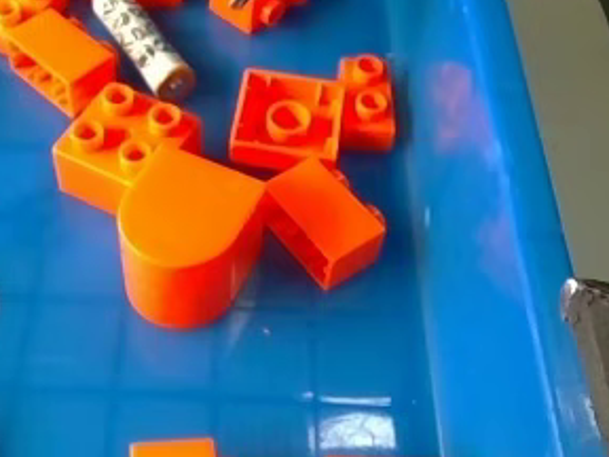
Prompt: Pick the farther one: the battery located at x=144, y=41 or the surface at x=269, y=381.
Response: battery located at x=144, y=41

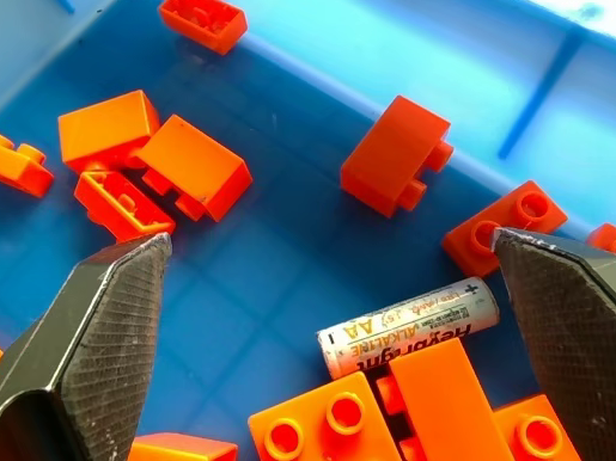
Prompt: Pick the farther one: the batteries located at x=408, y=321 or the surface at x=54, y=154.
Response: surface at x=54, y=154

